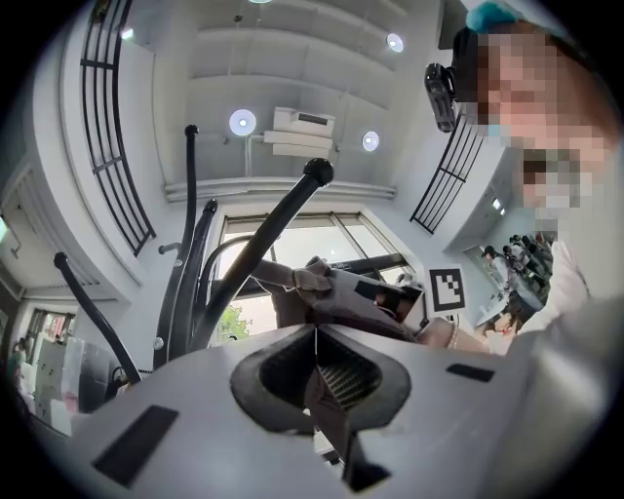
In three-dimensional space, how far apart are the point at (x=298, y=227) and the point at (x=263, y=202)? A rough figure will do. About 1.0 m, straight-line.
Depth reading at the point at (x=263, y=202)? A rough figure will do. 3.1 m from the camera.
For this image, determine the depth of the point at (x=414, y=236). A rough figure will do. Around 3.2 m.
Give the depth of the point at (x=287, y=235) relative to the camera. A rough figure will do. It's about 3.0 m away.
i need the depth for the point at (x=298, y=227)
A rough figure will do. It's roughly 3.2 m from the lens.
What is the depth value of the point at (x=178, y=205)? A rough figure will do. I'd say 2.5 m.
